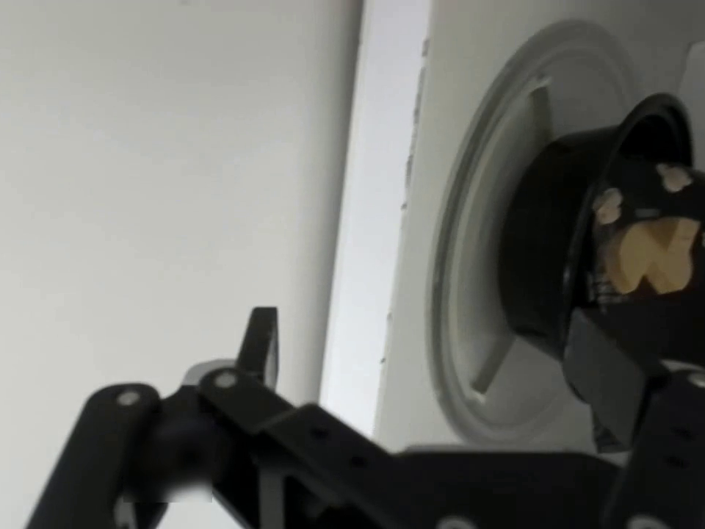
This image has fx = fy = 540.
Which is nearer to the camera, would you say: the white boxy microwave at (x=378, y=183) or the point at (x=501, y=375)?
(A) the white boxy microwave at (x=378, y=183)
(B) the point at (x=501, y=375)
A

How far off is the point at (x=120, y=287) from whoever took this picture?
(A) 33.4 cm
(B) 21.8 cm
B

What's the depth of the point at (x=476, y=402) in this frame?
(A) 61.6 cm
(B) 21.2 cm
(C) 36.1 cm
C

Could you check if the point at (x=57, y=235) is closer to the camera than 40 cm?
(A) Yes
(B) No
A

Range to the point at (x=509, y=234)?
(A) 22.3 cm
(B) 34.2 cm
B

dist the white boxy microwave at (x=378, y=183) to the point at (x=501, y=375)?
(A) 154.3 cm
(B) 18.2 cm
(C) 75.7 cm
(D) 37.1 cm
B

